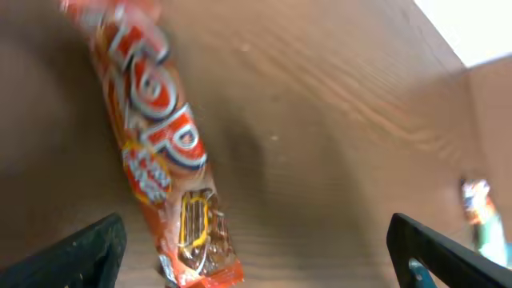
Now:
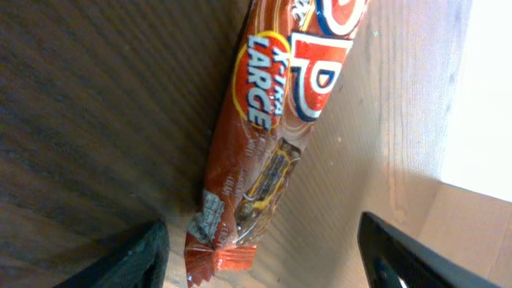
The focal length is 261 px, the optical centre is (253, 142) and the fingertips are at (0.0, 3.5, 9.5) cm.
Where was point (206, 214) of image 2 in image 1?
[165, 270]
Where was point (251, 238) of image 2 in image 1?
[214, 264]
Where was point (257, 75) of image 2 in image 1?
[137, 174]
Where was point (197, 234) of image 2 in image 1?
[169, 285]
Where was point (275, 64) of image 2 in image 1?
[141, 161]
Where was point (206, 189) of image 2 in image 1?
[157, 254]
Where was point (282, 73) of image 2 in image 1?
[148, 163]
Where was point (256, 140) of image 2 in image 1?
[163, 208]
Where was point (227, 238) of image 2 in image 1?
[184, 277]
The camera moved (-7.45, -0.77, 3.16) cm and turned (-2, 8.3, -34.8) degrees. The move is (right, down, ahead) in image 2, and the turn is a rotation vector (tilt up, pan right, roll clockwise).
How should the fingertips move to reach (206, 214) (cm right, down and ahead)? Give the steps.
Same point in image 1: (165, 270)
Lens distortion: small
Without the rotation = (165, 270) rotated by (2, -8.3, 34.8) degrees = (64, 180)
Disparity in x = 64 - 206 = -142 px
Pixels from centre = 64 - 253 = -189 px
Depth = (focal length * move right - pixels from centre * move ahead) / disparity = (261 * (-7.45) - (-189) * 3.16) / (-142) = (-1944.45 - (-597.24)) / (-142) = -1347.21 / (-142) = 9.5 cm
Right of the camera = (x - centre x) * depth / focal length = (206 - 253) * 9.5 / 261 = -1.7 cm
Down from the camera = (y - centre y) * depth / focal length = (214 - 142) * 9.5 / 261 = 2.6 cm
Offset = (right, down, depth) - fingertips = (-1.7, 2.6, 9.5) - (0.0, 3.5, 9.5) = (-1.7, -0.9, 0.0) cm
Between the fingers? yes
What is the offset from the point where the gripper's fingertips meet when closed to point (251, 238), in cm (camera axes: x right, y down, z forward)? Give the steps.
Same point in image 1: (214, 264)
Lens distortion: small
Without the rotation = (214, 264) rotated by (2, -8.3, 34.8) degrees = (114, 203)
Disparity in x = 114 - 251 = -137 px
Pixels from centre = 114 - 253 = -139 px
Depth = (focal length * move right - pixels from centre * move ahead) / disparity = (261 * (-7.45) - (-139) * 3.16) / (-137) = (-1944.45 - (-439.24)) / (-137) = -1505.21 / (-137) = 11.0 cm
Right of the camera = (x - centre x) * depth / focal length = (251 - 253) * 11.0 / 261 = -0.1 cm
Down from the camera = (y - centre y) * depth / focal length = (238 - 142) * 11.0 / 261 = 4.0 cm
Offset = (right, down, depth) - fingertips = (-0.1, 4.0, 11.0) - (0.0, 3.5, 9.5) = (-0.1, 0.5, 1.5) cm
Between the fingers? maybe
